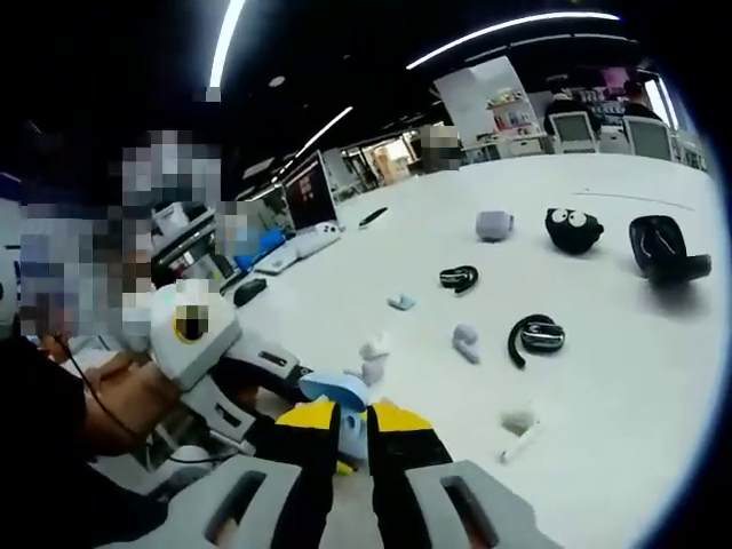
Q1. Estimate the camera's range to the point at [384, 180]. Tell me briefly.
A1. Roughly 5057 millimetres from the viewpoint.

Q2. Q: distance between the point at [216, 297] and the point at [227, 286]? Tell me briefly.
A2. approx 858 millimetres

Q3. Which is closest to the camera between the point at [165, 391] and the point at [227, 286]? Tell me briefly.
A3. The point at [165, 391], by the look of it.

